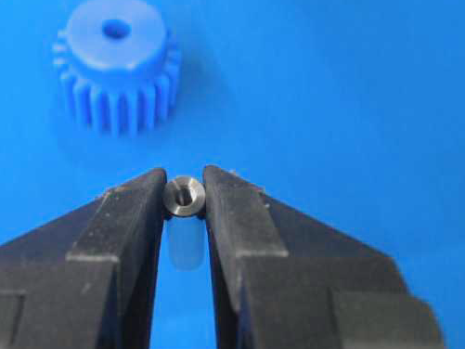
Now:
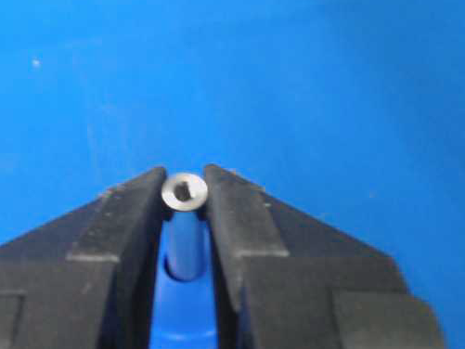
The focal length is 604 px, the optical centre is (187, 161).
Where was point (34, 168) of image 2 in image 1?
[17, 6]
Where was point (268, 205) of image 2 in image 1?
on the gripper
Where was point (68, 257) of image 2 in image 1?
on the gripper
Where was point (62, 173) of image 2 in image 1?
[37, 10]
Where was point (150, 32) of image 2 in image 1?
out of view
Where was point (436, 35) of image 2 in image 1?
out of view
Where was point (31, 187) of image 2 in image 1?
[14, 17]
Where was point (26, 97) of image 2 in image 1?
out of view
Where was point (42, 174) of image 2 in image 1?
[22, 9]
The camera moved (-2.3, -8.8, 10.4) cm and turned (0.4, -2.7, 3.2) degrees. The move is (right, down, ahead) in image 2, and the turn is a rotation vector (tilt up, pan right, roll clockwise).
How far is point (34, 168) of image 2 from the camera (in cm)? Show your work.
In image 1: (17, 6)
Lens distortion: small
Corrected for the turn = (17, 6) rotated by (-0.4, 2.7, -3.2) degrees = (39, 21)
Parallax in y = 21 - 168 = -147 px
Pixels from centre = 21 - 161 = -140 px
Depth = (focal length × move down - pixels from centre × move ahead) / parallax = (604 × (-8.8) - (-140) × 10.4) / (-147) = (-5315.2 - (-1456)) / (-147) = -3859.2 / (-147) = 26.3 cm
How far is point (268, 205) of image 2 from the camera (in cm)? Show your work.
In image 1: it moves with the camera, so can't triangulate
Depth by eye ≈ 11.4 cm
